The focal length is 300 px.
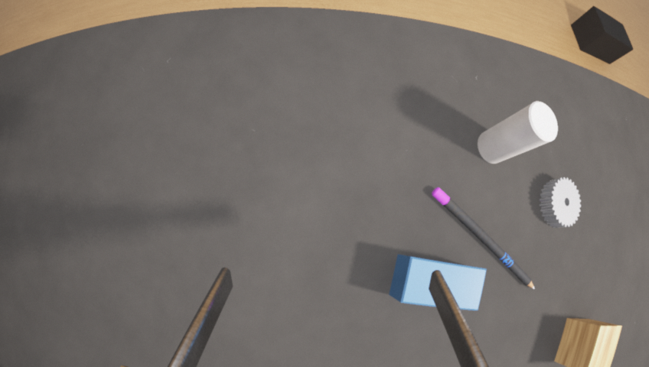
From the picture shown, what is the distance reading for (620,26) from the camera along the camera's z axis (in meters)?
0.90

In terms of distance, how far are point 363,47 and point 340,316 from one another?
0.22 meters

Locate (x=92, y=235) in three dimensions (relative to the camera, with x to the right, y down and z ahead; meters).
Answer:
(-0.194, 0.043, 0.202)

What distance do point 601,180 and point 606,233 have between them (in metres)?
0.06

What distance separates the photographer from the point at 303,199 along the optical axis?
221 millimetres

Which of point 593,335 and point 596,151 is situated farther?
point 596,151

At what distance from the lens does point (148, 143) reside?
21.8cm

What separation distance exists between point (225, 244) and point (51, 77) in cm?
27.1

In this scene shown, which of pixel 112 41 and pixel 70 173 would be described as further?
pixel 112 41

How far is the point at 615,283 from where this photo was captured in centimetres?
23.2

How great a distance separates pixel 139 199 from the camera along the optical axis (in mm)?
210

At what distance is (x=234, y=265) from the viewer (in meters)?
0.21

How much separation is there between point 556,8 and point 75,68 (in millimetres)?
1914

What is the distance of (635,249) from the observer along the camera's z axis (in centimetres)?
24.2

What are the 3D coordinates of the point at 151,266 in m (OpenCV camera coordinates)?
(-0.133, 0.064, 0.203)

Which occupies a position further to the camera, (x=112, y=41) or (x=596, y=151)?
(x=596, y=151)

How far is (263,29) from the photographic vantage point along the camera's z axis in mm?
242
